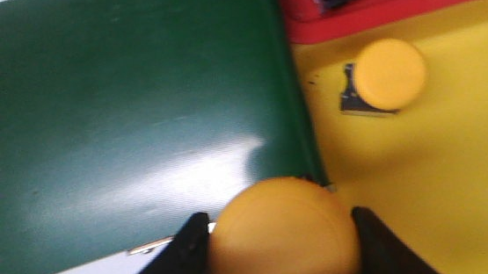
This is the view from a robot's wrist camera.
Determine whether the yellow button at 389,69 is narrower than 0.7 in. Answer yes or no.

No.

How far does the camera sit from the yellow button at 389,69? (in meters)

0.224 m from the camera.

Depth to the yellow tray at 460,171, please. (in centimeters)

The depth is 29.5 cm.

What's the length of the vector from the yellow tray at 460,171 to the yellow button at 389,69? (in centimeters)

I get 11.4 cm.

